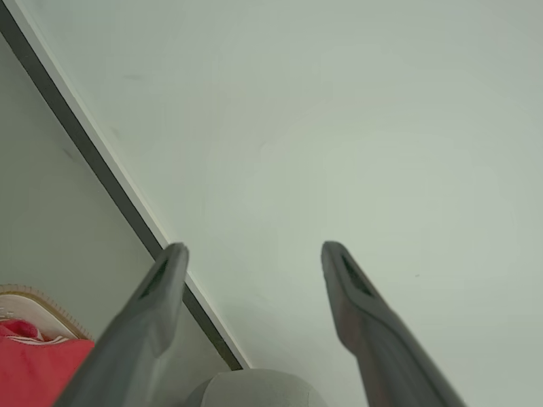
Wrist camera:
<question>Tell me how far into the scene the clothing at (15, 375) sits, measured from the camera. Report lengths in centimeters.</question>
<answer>Close to 28.9 centimeters.</answer>
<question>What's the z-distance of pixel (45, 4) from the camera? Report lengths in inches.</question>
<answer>Looks like 22.1 inches.</answer>
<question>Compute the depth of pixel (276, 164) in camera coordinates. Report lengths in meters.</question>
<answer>It's roughly 0.668 meters from the lens.</answer>
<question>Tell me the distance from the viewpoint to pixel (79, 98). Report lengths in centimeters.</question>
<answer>It's 63.4 centimeters away.</answer>
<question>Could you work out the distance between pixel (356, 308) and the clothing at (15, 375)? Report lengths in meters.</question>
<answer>roughly 0.370 meters</answer>
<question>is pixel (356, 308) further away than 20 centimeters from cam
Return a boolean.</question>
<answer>False</answer>
